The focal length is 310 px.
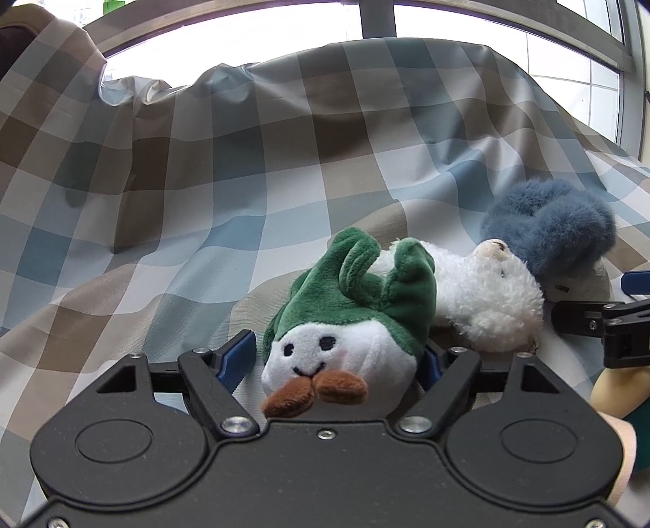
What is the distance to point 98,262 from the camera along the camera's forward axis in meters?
0.268

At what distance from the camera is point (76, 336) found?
168 mm

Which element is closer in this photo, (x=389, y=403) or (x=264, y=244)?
(x=389, y=403)

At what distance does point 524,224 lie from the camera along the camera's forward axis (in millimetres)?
167

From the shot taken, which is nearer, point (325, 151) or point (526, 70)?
point (325, 151)

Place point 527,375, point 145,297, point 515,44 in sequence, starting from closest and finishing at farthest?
point 527,375, point 145,297, point 515,44

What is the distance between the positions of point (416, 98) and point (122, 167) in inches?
14.67

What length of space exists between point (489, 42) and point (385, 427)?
11.637 feet

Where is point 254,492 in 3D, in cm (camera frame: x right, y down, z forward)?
(-1.2, 3.9, 4.0)

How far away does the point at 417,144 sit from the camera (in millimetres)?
320

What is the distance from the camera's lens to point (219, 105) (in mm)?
320

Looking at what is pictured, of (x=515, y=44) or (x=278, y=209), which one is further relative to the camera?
(x=515, y=44)

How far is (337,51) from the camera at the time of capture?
324 millimetres

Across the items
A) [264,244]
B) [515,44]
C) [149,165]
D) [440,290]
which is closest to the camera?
[440,290]

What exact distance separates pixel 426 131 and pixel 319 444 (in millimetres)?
355

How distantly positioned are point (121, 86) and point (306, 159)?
304 millimetres

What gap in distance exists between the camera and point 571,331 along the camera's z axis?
0.125 meters

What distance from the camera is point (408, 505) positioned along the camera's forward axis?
0.036 m

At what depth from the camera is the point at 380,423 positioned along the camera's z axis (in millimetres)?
60

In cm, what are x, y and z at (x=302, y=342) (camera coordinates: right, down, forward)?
(-0.8, 2.4, 9.1)

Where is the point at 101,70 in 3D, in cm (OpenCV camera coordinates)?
(-33.1, -28.4, 28.0)

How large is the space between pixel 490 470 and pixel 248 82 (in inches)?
15.78

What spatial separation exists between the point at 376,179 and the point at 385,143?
61 millimetres
